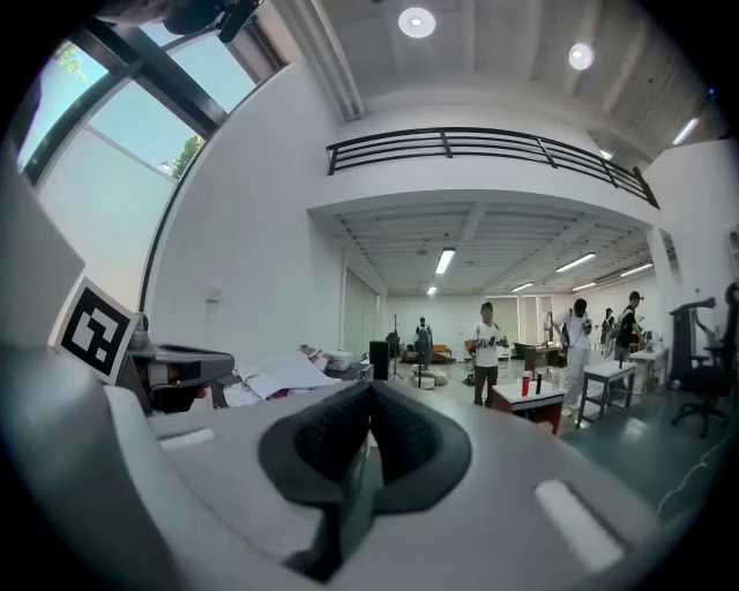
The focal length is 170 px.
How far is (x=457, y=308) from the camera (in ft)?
18.14

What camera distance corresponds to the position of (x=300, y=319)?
1746mm

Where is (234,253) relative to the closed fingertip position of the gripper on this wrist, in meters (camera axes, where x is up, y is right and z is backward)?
(0.345, -0.926, -0.885)

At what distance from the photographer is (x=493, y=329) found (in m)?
2.23

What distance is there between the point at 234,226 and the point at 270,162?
2.406ft

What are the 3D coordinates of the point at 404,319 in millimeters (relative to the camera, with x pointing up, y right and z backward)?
(-783, 1115, -5813)

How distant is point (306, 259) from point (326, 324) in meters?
0.92

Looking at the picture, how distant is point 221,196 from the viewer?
830 millimetres

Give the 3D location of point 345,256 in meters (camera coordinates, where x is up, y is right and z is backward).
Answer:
(0.667, -0.441, -2.890)

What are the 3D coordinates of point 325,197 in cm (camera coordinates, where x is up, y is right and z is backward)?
(109.2, -51.9, -175.0)

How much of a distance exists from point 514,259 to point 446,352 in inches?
138.95

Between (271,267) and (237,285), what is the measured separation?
374 millimetres

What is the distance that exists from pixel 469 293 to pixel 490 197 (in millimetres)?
4689

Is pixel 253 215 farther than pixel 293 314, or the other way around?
pixel 293 314

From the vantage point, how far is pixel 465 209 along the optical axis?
1991 millimetres

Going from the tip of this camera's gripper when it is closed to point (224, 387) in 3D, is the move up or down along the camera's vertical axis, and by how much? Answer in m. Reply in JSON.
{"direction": "down", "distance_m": 0.273}

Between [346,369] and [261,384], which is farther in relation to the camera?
[346,369]

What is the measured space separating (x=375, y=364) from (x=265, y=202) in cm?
335.9

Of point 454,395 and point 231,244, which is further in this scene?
point 454,395

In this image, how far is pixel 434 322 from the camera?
563.1 cm

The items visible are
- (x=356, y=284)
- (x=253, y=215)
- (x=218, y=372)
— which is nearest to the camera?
(x=218, y=372)

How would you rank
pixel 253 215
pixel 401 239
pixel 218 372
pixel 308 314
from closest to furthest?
pixel 218 372 → pixel 253 215 → pixel 308 314 → pixel 401 239

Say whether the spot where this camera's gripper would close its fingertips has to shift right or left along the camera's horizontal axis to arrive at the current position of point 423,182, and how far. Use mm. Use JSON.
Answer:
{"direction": "right", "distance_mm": 511}

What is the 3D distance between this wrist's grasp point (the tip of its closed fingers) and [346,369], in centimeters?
86.5

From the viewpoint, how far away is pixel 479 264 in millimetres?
3877

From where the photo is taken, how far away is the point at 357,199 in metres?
1.65

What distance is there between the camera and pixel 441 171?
1.47m
